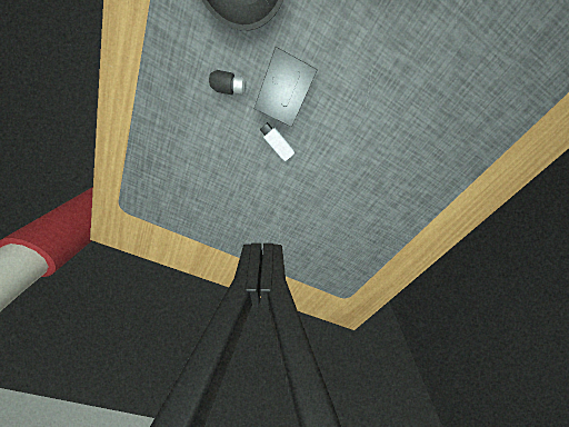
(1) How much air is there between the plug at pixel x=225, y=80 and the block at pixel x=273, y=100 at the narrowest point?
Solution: 1.6cm.
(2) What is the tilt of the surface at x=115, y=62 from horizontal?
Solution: 0°.
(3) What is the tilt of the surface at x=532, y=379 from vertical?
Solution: 0°.
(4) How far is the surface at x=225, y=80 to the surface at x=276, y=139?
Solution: 8.3cm.
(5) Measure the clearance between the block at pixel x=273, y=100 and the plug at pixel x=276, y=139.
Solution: 1.1cm.
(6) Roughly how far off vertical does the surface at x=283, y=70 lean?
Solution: 89°.
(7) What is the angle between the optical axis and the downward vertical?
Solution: 32°.
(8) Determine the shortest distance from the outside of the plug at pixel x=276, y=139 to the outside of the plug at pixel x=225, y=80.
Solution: 4.0cm.
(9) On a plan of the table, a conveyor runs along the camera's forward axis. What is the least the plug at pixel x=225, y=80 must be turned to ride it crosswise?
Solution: 10°.
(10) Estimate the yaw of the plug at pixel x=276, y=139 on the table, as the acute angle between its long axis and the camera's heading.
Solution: 43°.
